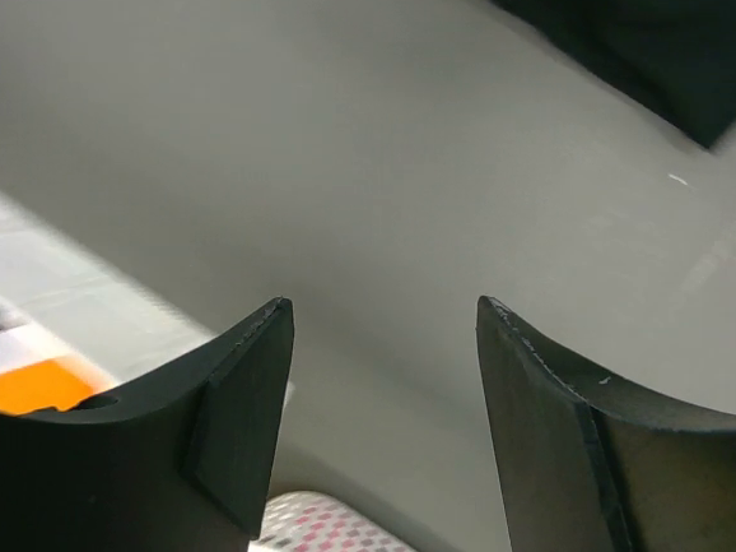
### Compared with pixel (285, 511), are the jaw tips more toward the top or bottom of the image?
The jaw tips are closer to the top edge than pixel (285, 511).

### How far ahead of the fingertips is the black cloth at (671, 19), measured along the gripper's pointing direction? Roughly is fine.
Close to 15 cm.

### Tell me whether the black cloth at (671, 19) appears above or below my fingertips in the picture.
In the picture, the black cloth at (671, 19) is above the fingertips.

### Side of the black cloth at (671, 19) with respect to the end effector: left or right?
Right, I think.

